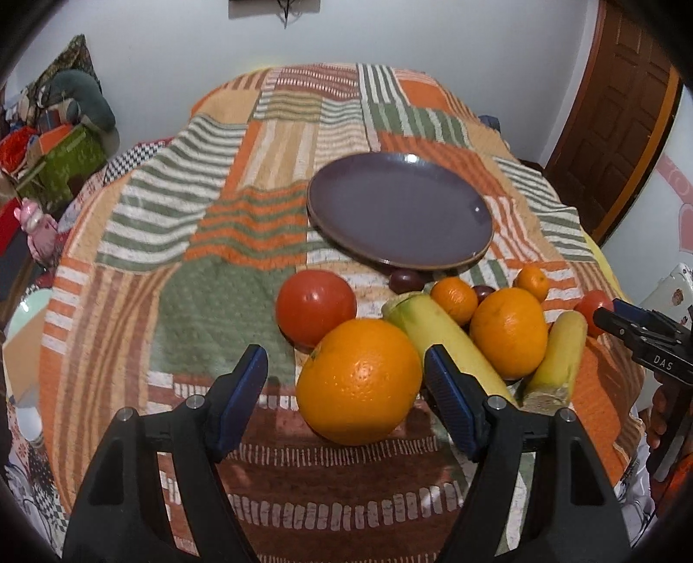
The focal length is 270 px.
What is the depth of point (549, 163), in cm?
158.6
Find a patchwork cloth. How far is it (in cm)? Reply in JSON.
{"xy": [179, 257], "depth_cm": 20.5}
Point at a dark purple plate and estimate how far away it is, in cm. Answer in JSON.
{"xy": [395, 210], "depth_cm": 26.4}
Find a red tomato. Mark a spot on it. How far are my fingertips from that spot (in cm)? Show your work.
Where the fingertips would meet: pixel (347, 349), depth ≈ 13.1 cm
Red tomato: pixel (314, 302), depth ≈ 14.9 cm
Ahead = object depth - fingertip depth = 14.9 - 13.1 = 1.8 cm
Right of the fingertips ≈ -1.9 cm
Down from the fingertips ≈ -2.2 cm
Total distance = √(ahead² + right² + down²) = √(1.8² + (-1.9)² + (-2.2)²) = 3.4 cm
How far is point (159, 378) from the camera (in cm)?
13.8
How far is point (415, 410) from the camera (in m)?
0.141
